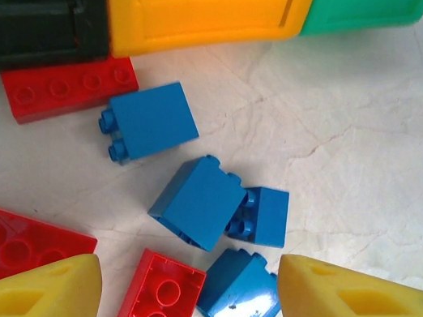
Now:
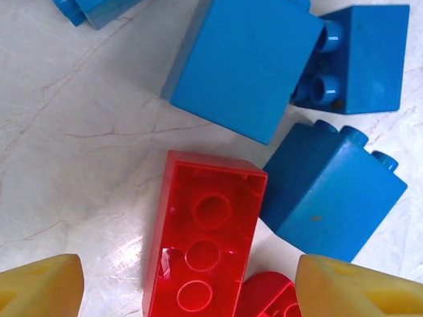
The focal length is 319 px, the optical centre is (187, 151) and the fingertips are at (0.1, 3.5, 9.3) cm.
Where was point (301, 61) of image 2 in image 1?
[232, 208]
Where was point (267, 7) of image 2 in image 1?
[219, 179]
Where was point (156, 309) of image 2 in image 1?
out of view
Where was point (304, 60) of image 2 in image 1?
[234, 209]
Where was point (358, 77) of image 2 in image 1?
[262, 225]
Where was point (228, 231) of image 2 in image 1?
[175, 311]
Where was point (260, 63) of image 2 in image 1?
[211, 205]
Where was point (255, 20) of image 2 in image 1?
[212, 183]
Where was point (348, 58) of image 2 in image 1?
[257, 213]
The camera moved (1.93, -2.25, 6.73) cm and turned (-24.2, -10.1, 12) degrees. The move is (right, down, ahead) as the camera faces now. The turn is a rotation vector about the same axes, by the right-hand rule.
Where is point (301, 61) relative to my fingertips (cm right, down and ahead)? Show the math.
Same point in image 1: (232, 208)
Lens distortion: small
With the camera's turn undone = (232, 208) rotated by (24.2, 10.1, -12) degrees = (291, 53)
Disparity in x = 291 - 301 = -10 px
Pixels from centre = 291 - 187 = 104 px
Depth = (focal length × move right - pixels from centre × move ahead) / disparity = (319 × 1.93 - 104 × 6.73) / (-10) = (615.67 - 699.92) / (-10) = -84.25 / (-10) = 8.4 cm
Right of the camera = (x - centre x) × depth / focal length = (301 - 187) × 8.4 / 319 = 3.0 cm
Down from the camera = (y - centre y) × depth / focal length = (61 - 151) × 8.4 / 319 = -2.4 cm
From the fingertips = (right, down, depth) - fingertips = (3.0, -2.4, 8.4) - (0.1, 3.5, 9.3) = (2.9, -5.9, -0.9) cm
Is that point where the fingertips would close? no
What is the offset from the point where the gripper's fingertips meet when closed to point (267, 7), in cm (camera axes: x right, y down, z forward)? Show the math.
Same point in image 1: (219, 179)
Lens distortion: small
With the camera's turn undone = (219, 179) rotated by (24.2, 10.1, -12) degrees = (272, 24)
Disparity in y = 24 - 7 = 17 px
Pixels from centre = 24 - 151 = -127 px
Depth = (focal length × move down - pixels from centre × move ahead) / disparity = (319 × (-2.25) - (-127) × 6.73) / 17 = (-717.75 - (-854.71)) / 17 = 136.96 / 17 = 8.1 cm
Right of the camera = (x - centre x) × depth / focal length = (267 - 187) × 8.1 / 319 = 2.0 cm
Down from the camera = (y - centre y) × depth / focal length = (7 - 151) × 8.1 / 319 = -3.7 cm
From the fingertips = (right, down, depth) - fingertips = (2.0, -3.7, 8.1) - (0.1, 3.5, 9.3) = (1.9, -7.2, -1.2) cm
Is that point where the fingertips would close? no
